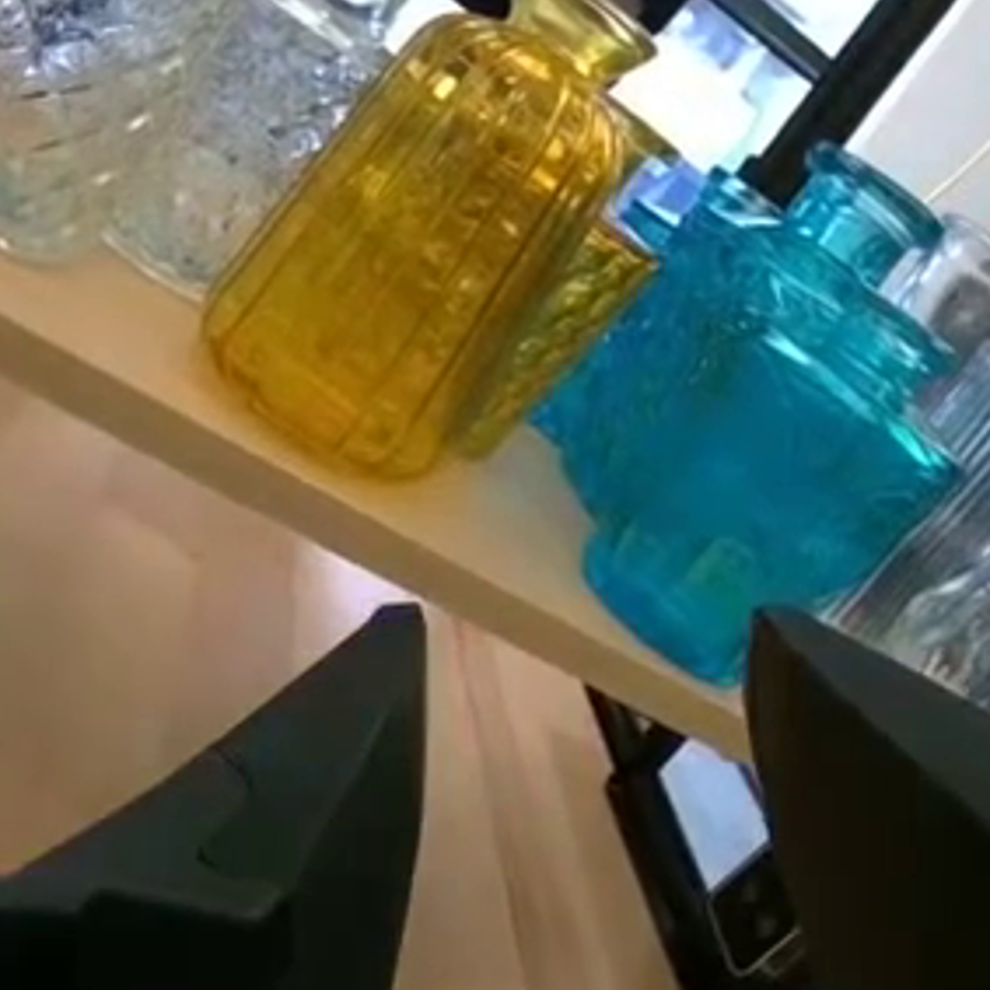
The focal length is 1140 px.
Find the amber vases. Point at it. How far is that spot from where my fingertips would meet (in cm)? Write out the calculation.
Where the fingertips would meet: pixel (584, 651), depth: about 11.0 cm
Amber vases: pixel (418, 246), depth: about 24.6 cm
Ahead = object depth - fingertip depth = 24.6 - 11.0 = 13.6 cm
Right of the fingertips: about -2.3 cm
Down from the fingertips: about -6.4 cm
Total distance = sqrt(ahead^2 + right^2 + down^2) = sqrt(13.6^2 + (-2.3)^2 + (-6.4)^2) = 15.2 cm
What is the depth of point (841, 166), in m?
0.34
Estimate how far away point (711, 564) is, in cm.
28.3
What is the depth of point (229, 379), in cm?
24.9
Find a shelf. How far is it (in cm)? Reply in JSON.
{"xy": [54, 285], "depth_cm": 23.9}
